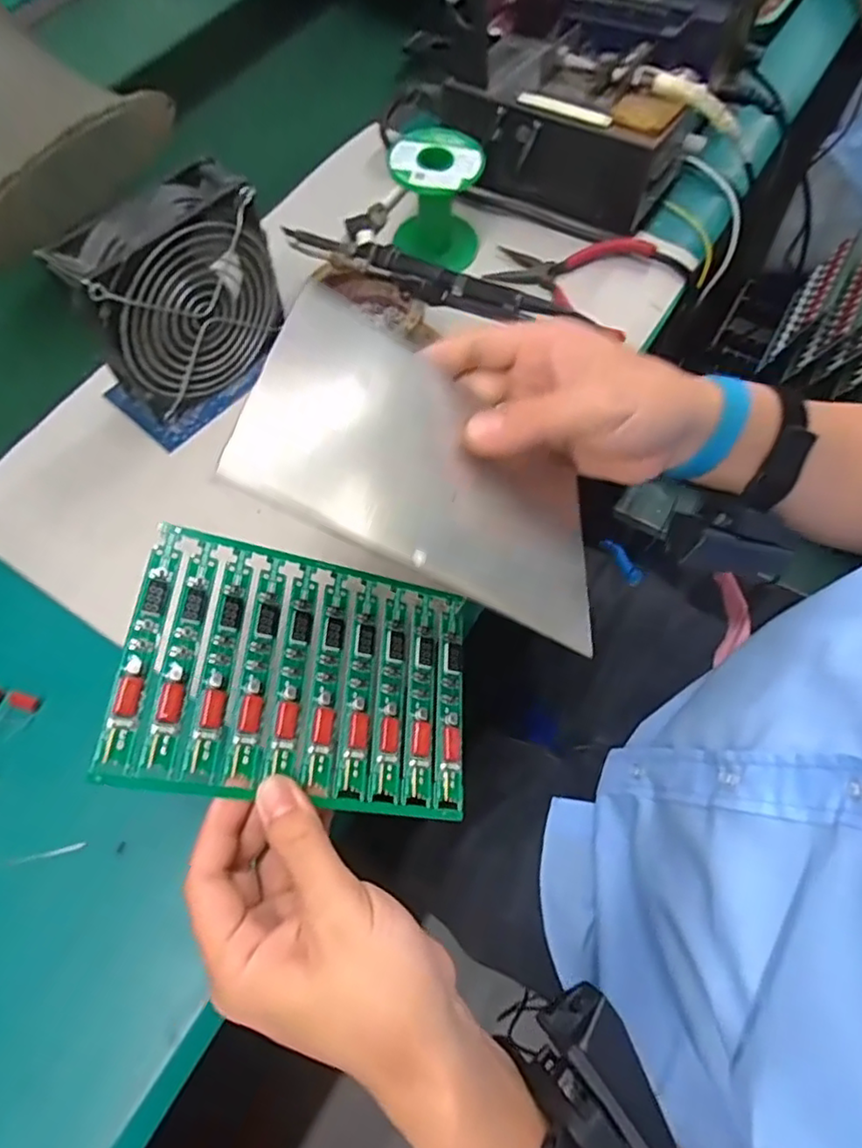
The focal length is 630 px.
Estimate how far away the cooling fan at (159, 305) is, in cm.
40.0
